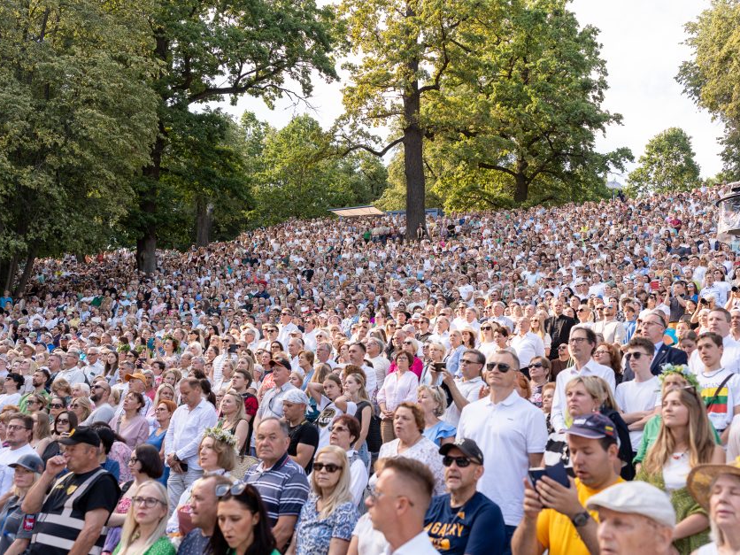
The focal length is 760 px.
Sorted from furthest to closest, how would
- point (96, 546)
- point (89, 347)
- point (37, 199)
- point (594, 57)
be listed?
point (594, 57), point (37, 199), point (89, 347), point (96, 546)

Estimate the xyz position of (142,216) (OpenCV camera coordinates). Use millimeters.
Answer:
(-8481, -2282, 28300)

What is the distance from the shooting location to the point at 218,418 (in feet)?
24.4

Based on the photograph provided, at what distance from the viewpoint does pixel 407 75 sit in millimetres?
28051

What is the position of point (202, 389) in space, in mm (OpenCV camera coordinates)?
(-1601, 1065, 7226)

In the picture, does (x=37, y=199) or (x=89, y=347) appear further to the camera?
(x=37, y=199)

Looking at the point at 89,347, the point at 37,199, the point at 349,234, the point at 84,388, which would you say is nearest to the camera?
the point at 84,388

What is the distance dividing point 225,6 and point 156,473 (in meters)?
27.2

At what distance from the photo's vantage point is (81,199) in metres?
24.4

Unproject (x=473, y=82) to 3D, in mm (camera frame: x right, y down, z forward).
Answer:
(4017, -7585, 29385)

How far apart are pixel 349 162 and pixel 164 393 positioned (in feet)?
186

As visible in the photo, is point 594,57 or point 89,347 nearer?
point 89,347

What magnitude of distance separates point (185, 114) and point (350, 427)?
25646 mm

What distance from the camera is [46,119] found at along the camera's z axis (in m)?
22.6

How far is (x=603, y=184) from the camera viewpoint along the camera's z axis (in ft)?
135

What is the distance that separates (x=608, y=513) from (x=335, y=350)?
8.97 meters

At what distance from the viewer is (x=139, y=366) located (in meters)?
11.0

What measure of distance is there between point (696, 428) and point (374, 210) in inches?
1552

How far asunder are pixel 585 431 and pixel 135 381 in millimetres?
6160

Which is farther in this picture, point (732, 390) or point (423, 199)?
point (423, 199)

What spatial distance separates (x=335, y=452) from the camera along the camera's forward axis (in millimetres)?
4580

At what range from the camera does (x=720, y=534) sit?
2.83m

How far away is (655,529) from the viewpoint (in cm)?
250
